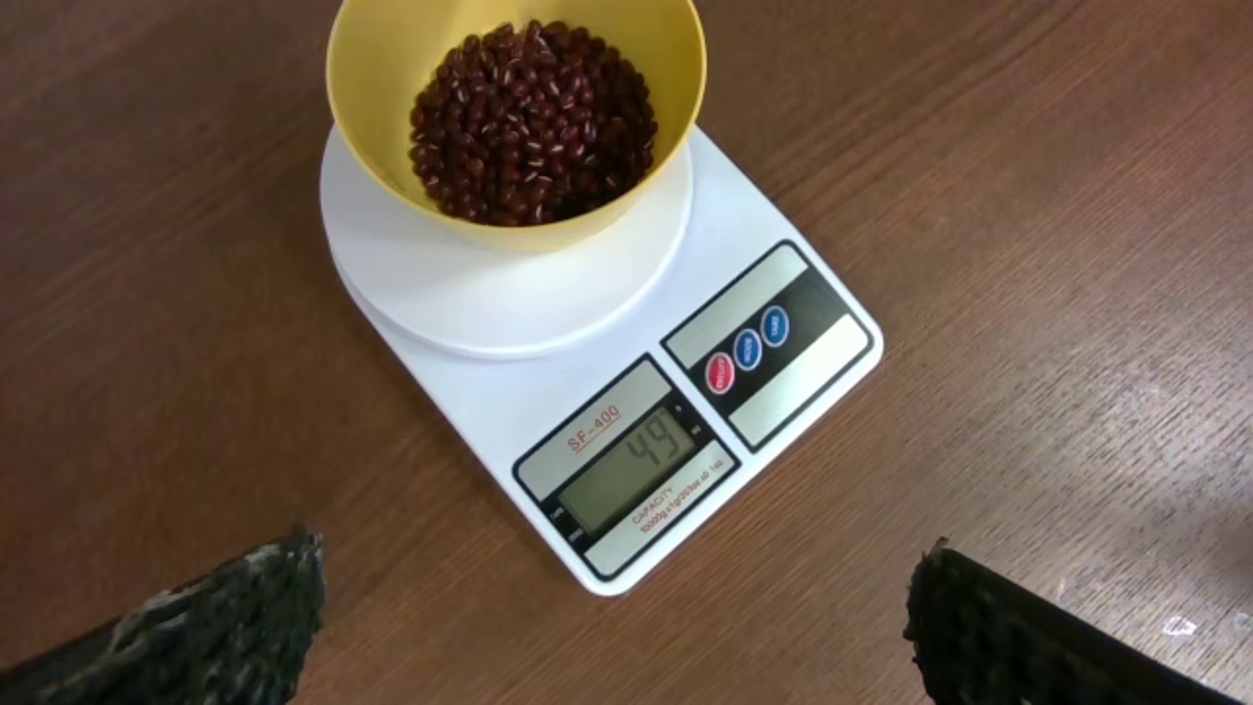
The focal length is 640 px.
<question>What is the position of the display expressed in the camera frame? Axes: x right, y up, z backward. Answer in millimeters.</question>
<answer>(10, -35, -239)</answer>
